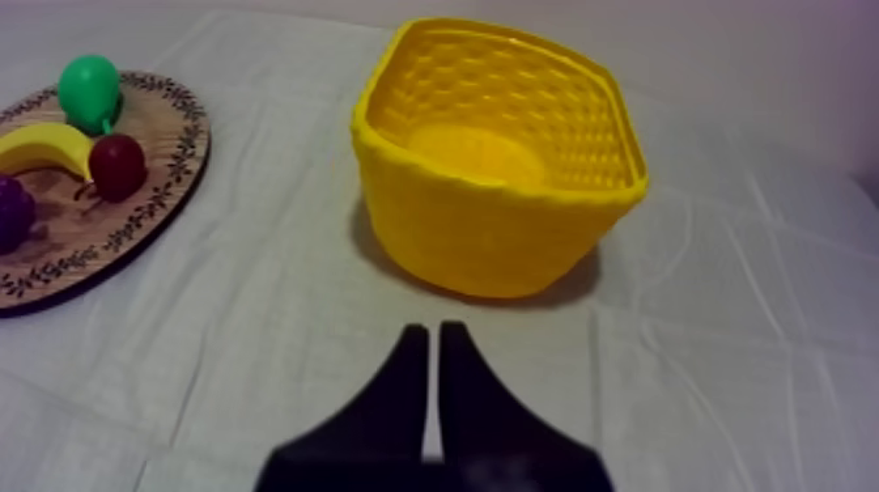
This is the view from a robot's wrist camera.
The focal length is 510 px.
Question: What is the position of the banana expressed in the camera frame? Axes: x right, y down, z forward. Answer in millimeters.
Answer: [-345, -86, 317]

